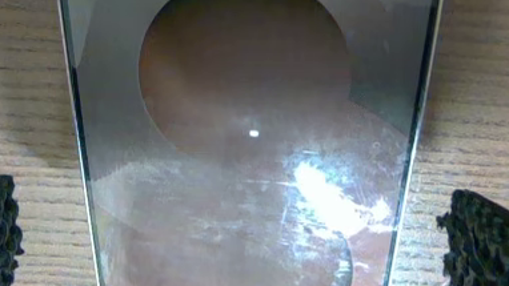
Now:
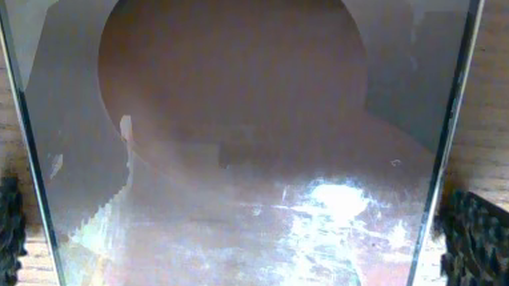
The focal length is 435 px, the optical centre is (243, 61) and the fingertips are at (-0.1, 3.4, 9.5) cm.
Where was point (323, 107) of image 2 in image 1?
[316, 98]
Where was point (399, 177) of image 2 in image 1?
[379, 157]
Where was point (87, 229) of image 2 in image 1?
[120, 203]
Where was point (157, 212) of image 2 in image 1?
[180, 187]
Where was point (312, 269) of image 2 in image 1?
[309, 239]
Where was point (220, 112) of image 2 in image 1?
[233, 103]
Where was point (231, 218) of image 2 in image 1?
[241, 193]
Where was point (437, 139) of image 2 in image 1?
[409, 125]
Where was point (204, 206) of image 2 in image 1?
[219, 183]
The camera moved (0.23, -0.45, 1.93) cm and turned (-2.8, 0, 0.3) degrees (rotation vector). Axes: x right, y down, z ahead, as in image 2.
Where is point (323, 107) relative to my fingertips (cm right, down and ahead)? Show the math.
Same point in image 1: (316, 98)
Lens distortion: small
Without the rotation = (316, 98) rotated by (2.8, 0, -0.3) degrees = (316, 76)
Disparity in y = 76 − 107 = -31 px
Pixels from centre = 76 − 61 = 15 px
Depth = (focal length × move down − pixels from centre × move ahead) / disparity = (435 × (-0.45) − 15 × 1.93) / (-31) = (-195.75 − 28.95) / (-31) = -224.7 / (-31) = 7.2 cm
Right of the camera = (x − centre x) × depth / focal length = (323 − 243) × 7.2 / 435 = 1.3 cm
Down from the camera = (y − centre y) × depth / focal length = (107 − 61) × 7.2 / 435 = 0.8 cm
Offset = (right, down, depth) − fingertips = (1.3, 0.8, 7.2) − (-0.1, 3.4, 9.5) = (1.4, -2.6, -2.3) cm
Between the fingers? no
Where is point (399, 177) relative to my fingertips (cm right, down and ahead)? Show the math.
Same point in image 1: (379, 157)
Lens distortion: small
Without the rotation = (379, 157) rotated by (2.8, 0, -0.3) degrees = (378, 134)
Disparity in y = 134 − 177 = -43 px
Pixels from centre = 134 − 61 = 73 px
Depth = (focal length × move down − pixels from centre × move ahead) / disparity = (435 × (-0.45) − 73 × 1.93) / (-43) = (-195.75 − 140.89) / (-43) = -336.64 / (-43) = 7.8 cm
Right of the camera = (x − centre x) × depth / focal length = (399 − 243) × 7.8 / 435 = 2.8 cm
Down from the camera = (y − centre y) × depth / focal length = (177 − 61) × 7.8 / 435 = 2.1 cm
Offset = (right, down, depth) − fingertips = (2.8, 2.1, 7.8) − (-0.1, 3.4, 9.5) = (2.9, -1.3, -1.7) cm
Between the fingers? no
